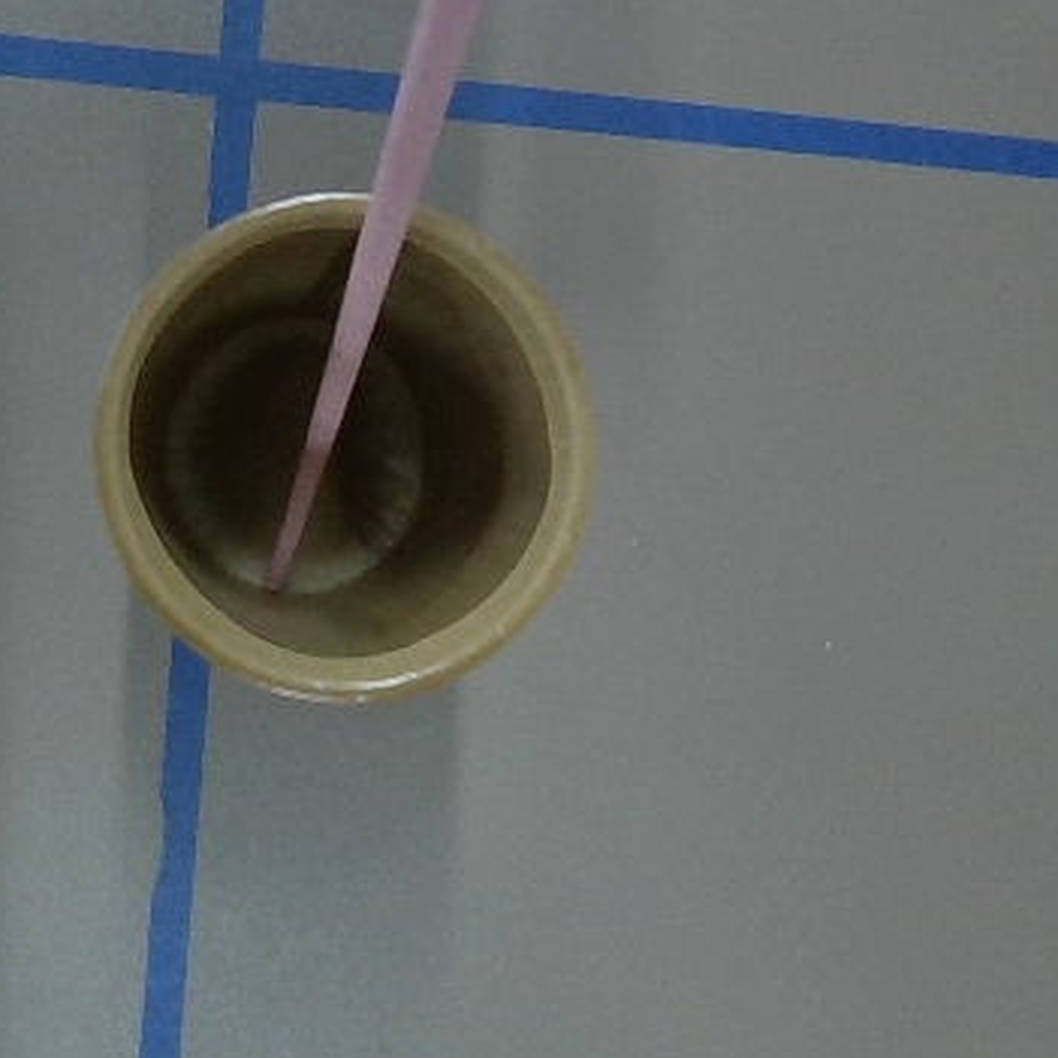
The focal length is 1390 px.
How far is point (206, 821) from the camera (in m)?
0.351
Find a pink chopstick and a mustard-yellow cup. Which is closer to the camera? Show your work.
Pink chopstick: pixel (396, 173), depth ≈ 20.6 cm
Mustard-yellow cup: pixel (562, 477), depth ≈ 23.0 cm
Depths: 20.6 < 23.0
Answer: pink chopstick
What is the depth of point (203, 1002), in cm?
35.1
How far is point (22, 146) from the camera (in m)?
0.347
